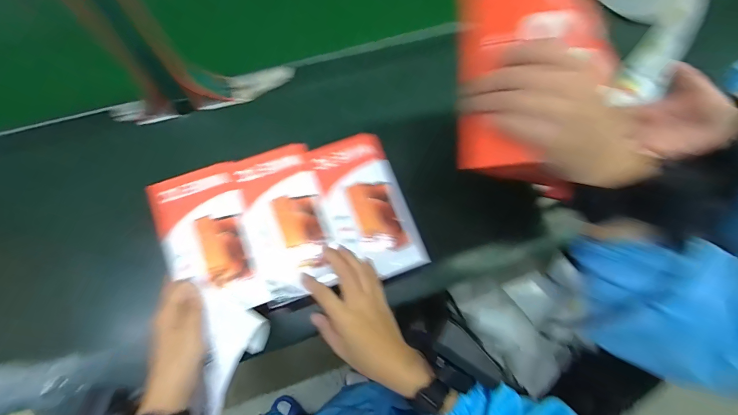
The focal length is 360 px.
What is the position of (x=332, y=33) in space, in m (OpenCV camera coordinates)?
(-0.073, -0.354, 0.731)

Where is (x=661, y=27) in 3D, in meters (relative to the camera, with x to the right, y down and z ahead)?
(0.505, -0.312, 0.622)

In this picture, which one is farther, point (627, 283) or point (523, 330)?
point (523, 330)

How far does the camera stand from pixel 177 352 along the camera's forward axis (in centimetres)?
34.4

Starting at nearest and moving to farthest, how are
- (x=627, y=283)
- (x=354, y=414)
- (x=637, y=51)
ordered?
(x=627, y=283)
(x=354, y=414)
(x=637, y=51)

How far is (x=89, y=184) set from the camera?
1.961ft

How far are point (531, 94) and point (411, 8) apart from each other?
1.793 ft

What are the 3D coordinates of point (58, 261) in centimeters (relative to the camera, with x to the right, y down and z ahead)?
(-51.2, 8.9, 59.5)

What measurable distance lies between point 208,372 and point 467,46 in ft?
1.26

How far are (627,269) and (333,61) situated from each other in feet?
1.52

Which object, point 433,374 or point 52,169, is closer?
point 433,374

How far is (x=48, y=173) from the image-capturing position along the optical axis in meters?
0.56

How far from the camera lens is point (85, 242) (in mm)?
613

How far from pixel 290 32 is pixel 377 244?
1.689ft

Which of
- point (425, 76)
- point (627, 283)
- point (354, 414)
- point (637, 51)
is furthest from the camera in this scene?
point (637, 51)

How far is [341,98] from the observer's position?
0.57m

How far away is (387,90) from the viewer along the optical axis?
56.1cm

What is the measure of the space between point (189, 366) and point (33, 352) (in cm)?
43.9

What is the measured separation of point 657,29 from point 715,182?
0.28 metres

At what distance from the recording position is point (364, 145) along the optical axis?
1.535 ft

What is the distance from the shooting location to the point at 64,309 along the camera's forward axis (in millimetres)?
603

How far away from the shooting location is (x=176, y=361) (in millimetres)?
341

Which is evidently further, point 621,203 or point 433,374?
point 621,203
